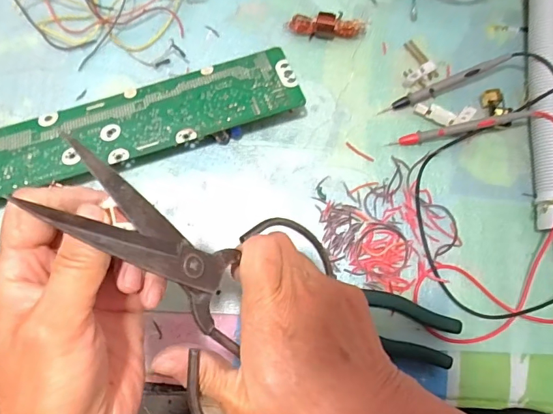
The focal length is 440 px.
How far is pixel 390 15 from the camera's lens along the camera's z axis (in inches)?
19.15

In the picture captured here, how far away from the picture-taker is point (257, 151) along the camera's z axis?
45.8 centimetres

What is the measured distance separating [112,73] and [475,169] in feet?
1.283

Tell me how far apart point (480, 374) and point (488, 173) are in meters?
0.199

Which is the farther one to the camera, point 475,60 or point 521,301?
point 475,60

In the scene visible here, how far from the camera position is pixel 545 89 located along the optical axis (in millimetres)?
439

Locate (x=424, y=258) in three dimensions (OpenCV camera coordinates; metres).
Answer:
(0.145, 0.051, 0.438)

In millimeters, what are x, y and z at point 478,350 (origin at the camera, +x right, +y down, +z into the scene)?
(193, 137, 428)

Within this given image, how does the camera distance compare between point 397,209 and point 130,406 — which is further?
point 397,209

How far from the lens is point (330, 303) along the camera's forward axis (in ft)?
0.804

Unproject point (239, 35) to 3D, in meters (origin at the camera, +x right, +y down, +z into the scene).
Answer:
(-0.040, -0.185, 0.477)

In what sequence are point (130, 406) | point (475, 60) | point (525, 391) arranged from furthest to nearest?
point (475, 60) > point (525, 391) > point (130, 406)

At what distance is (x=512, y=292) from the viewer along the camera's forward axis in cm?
43.4

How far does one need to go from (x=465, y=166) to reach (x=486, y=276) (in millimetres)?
113

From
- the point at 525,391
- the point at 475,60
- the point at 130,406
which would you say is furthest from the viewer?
the point at 475,60

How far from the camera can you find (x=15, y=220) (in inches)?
7.89

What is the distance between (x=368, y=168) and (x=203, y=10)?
0.248 metres

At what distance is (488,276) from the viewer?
440mm

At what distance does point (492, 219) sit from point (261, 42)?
301mm

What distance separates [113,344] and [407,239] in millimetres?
308

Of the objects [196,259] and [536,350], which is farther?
[536,350]

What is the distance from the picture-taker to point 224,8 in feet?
1.585

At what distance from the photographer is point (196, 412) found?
219 millimetres
